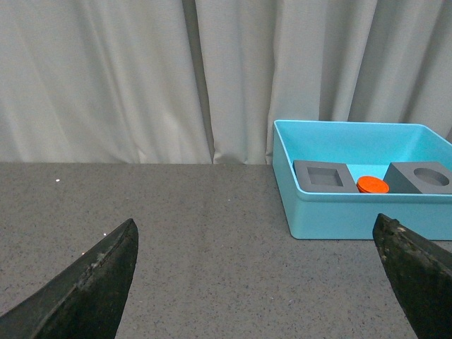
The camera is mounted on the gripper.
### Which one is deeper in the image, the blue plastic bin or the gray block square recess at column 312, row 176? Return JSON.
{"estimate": "gray block square recess"}

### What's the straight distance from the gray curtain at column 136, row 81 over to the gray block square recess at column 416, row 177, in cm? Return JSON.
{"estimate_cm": 51.5}

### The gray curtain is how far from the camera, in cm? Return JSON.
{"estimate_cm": 52.3}

